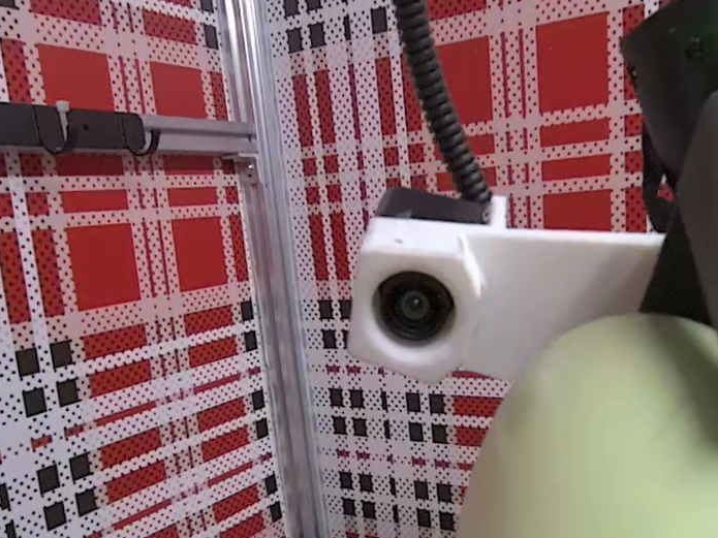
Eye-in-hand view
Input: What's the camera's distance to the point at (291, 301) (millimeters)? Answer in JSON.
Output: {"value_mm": 864}
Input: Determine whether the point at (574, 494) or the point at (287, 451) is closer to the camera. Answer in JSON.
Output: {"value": "point at (574, 494)"}
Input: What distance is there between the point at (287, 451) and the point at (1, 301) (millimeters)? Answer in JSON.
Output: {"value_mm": 380}
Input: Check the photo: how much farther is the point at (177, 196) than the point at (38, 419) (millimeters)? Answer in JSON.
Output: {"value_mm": 122}
